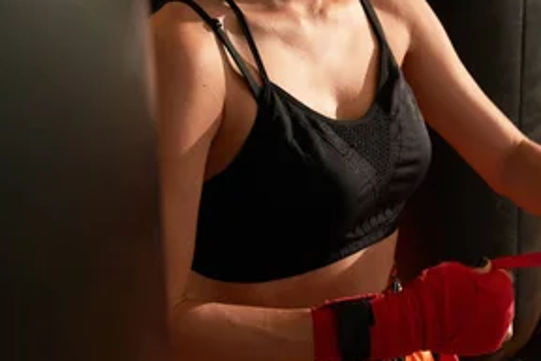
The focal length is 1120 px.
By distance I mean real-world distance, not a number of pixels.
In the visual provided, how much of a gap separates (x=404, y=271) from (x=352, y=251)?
49 cm

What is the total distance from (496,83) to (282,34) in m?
0.56

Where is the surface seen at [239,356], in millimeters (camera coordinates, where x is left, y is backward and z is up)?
(26, -948, -148)

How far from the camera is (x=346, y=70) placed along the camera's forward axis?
41.7 inches

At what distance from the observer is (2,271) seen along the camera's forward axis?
0.28m

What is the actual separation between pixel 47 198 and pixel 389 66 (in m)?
0.81

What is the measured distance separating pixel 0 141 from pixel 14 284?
4cm

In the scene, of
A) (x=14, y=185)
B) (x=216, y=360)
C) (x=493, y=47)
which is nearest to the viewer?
(x=14, y=185)

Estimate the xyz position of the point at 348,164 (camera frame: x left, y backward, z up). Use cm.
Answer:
(-7, -100, 1)

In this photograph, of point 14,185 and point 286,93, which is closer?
point 14,185

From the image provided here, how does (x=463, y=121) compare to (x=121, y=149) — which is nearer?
(x=121, y=149)

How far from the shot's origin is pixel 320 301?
108 centimetres

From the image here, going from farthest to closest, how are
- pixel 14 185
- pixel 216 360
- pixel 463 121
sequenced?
pixel 463 121, pixel 216 360, pixel 14 185

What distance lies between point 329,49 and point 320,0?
0.17ft

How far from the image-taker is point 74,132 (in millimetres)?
296

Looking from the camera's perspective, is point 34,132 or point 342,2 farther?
point 342,2

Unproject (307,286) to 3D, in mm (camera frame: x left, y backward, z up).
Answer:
(-35, -1070, -101)

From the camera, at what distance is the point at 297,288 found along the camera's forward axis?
107 centimetres

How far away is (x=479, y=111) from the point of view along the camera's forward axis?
119 cm

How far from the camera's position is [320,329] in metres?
0.93

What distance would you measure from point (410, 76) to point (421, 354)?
0.99ft

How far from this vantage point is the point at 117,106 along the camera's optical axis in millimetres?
310

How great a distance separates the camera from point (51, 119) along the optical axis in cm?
29
